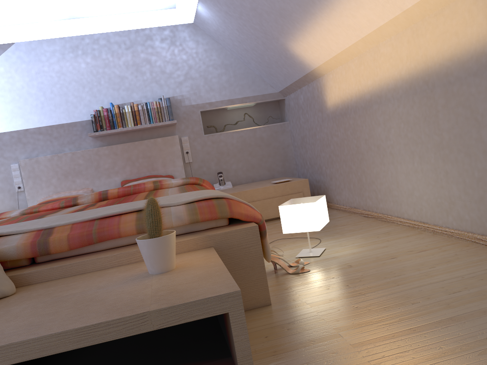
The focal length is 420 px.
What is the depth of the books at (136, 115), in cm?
452.7
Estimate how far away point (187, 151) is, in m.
4.73
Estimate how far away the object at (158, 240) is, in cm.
152.5
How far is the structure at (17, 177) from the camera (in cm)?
442.5
